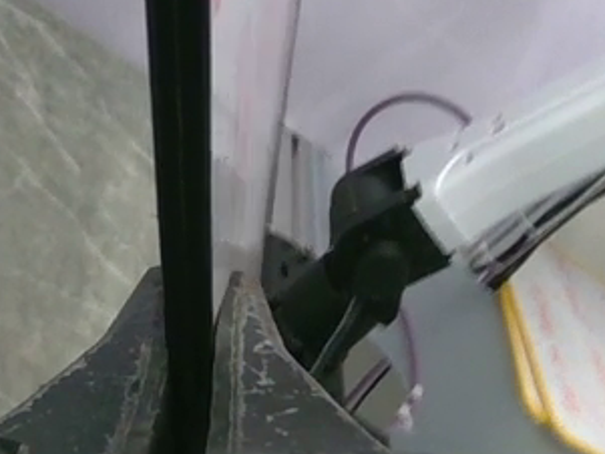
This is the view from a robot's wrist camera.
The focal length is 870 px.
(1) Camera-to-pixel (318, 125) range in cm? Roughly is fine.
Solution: 89 cm
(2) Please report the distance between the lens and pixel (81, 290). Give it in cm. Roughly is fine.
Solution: 54 cm
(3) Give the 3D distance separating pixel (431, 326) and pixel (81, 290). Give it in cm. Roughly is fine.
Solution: 36 cm
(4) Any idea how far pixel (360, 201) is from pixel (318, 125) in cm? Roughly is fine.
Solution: 33 cm
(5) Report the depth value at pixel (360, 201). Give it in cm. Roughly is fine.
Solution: 57 cm
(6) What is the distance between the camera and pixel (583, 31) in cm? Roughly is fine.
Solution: 82 cm
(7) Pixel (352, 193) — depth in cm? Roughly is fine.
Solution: 58 cm
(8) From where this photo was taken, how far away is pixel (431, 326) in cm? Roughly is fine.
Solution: 79 cm
